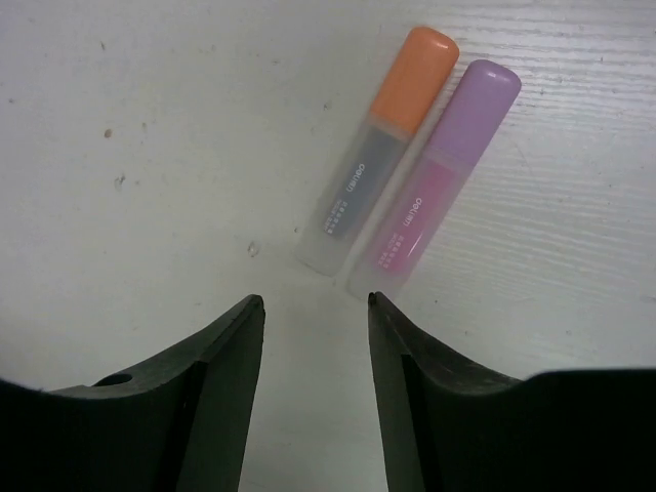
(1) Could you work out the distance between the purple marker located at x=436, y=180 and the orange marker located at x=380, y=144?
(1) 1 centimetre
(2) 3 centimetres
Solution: (2) 3 centimetres
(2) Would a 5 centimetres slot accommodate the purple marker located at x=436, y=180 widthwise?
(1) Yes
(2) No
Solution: (1) Yes
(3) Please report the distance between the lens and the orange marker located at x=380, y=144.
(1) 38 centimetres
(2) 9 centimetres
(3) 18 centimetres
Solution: (3) 18 centimetres
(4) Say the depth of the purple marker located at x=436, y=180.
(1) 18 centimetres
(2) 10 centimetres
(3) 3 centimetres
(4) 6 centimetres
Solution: (1) 18 centimetres
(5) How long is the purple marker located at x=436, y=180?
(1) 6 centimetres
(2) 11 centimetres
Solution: (2) 11 centimetres
